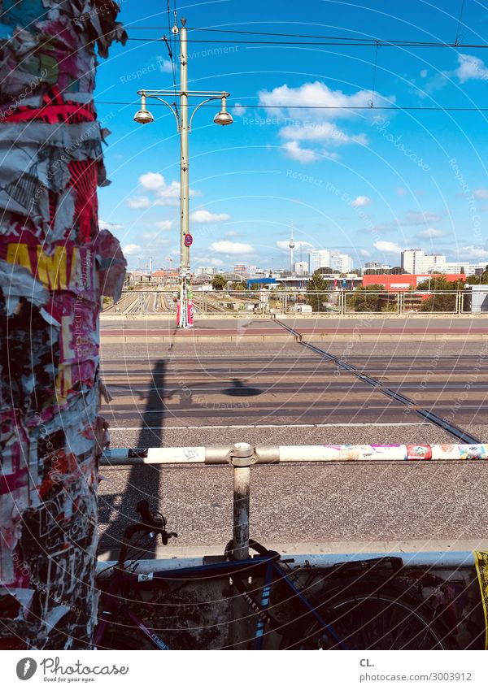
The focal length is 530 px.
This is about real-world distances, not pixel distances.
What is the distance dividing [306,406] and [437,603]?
19.8ft

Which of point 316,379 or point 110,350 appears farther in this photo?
point 110,350

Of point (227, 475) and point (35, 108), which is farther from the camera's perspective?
point (227, 475)

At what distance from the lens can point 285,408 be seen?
834 centimetres

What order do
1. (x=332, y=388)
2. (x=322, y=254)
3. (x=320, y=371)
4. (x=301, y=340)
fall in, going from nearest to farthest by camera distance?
(x=332, y=388), (x=320, y=371), (x=322, y=254), (x=301, y=340)

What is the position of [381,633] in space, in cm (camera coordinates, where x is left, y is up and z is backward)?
(-61, -129, -234)

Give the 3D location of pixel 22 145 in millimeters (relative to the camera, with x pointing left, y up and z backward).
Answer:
(529, 478, -1257)

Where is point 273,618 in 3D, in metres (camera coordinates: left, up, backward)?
(-0.13, -1.16, -2.23)

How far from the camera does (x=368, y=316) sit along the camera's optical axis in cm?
2469

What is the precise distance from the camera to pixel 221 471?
5.59 meters

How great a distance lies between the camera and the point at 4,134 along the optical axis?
1234 mm

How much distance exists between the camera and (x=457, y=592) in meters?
2.42

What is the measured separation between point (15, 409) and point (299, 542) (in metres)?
3.04

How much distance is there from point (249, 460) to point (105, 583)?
81 cm

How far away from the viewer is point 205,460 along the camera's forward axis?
88.7 inches

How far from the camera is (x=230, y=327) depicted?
20203 millimetres

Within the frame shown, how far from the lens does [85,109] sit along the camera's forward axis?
141 cm

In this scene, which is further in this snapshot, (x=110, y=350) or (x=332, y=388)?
(x=110, y=350)

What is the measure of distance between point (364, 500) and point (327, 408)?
11.6ft

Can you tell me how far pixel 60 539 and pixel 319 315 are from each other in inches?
930

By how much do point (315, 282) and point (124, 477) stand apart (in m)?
23.5

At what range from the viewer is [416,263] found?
71.6 m

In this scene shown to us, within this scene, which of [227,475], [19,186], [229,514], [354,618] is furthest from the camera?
[227,475]
